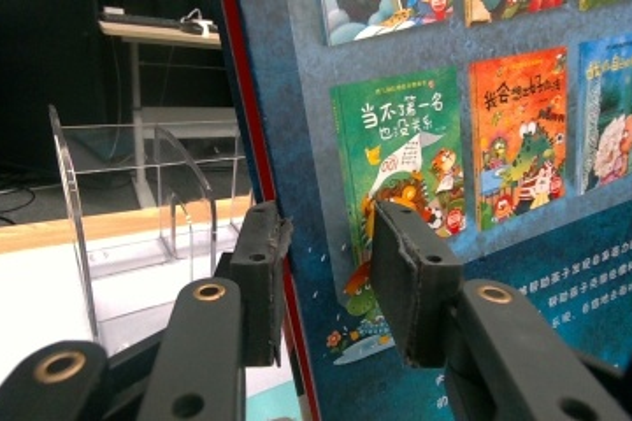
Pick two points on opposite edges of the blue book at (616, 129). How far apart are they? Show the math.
Actual size ~ 5.7 cm
Endpoints: (615, 180), (619, 35)
Size in pixels = sqrt((619 - 615)**2 + (180 - 35)**2) = 145 px
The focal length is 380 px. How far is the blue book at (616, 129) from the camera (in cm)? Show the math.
Distance from the camera = focal length * actual size / size in pixels = 380 * 5.7 / 145 = 14.9 cm
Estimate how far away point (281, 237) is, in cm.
8.8
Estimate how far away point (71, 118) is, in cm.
143.3
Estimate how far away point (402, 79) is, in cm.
9.9
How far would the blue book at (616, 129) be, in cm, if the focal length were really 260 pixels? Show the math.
Distance from the camera = focal length * actual size / size in pixels = 260 * 5.7 / 145 = 10.2 cm
